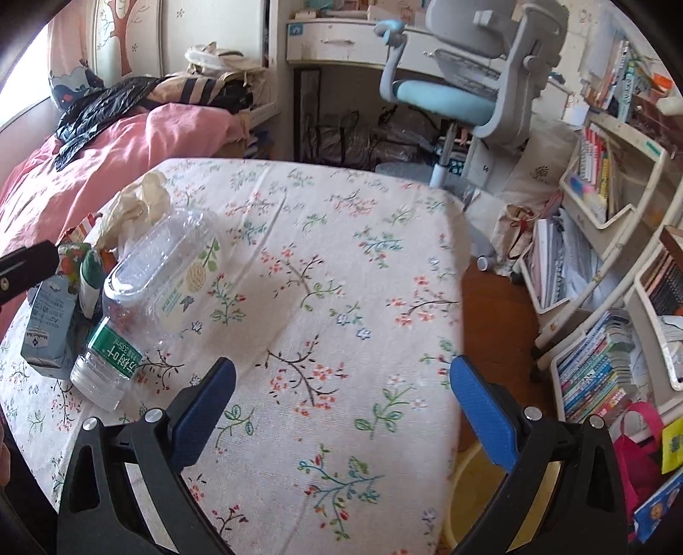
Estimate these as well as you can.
Estimate how far point (326, 127) lies from point (167, 226) in the physical scene. Roughly is fine. Write numbers in words.
Fifty-one inches.
how far away is point (286, 393) from point (480, 144)
Roughly is fine. Write numbers in words.
Forty-six inches.
Determine whether point (167, 226) is positioned farther from the camera than point (210, 121). Answer yes or no.
No.
What's the depth of point (480, 144) in this frame? Roughly is fine. Write numbers in words.
Thirty-four inches.
Not the pixel distance, the real one: how far is point (319, 494) from point (210, 121)? Roughly is fine. Write numbers in words.
Twenty-eight inches.
